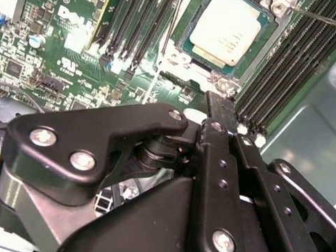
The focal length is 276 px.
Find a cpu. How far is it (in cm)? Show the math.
Position in the image: (227, 25)
Endpoints: (210, 55), (244, 1)
Size in the image = sqrt((244 - 210)^2 + (55 - 1)^2) = 64 px
Actual size: about 4.4 cm
Distance = focal length * actual size / size in the image = 276 * 4.4 / 64 = 19.0 cm
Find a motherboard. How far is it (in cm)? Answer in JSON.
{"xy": [79, 42], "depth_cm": 21.3}
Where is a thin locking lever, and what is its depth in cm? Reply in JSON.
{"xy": [320, 17], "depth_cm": 16.1}
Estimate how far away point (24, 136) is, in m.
0.066
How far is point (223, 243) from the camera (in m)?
0.063
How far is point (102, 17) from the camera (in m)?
0.176
